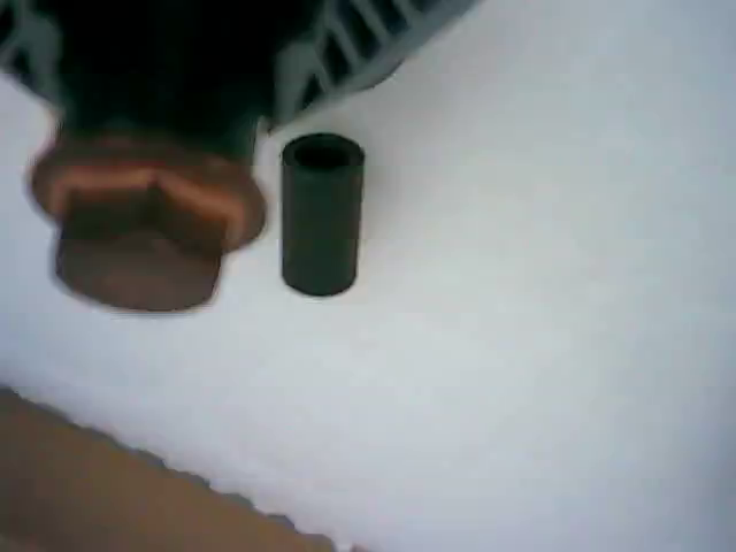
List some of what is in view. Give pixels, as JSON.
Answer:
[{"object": "copper-headed bolt", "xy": [145, 224]}, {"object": "black sleeve", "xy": [322, 213]}]

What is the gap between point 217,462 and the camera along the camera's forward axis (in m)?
0.241

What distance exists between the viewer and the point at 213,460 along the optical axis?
241 millimetres

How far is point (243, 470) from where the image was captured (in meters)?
0.240
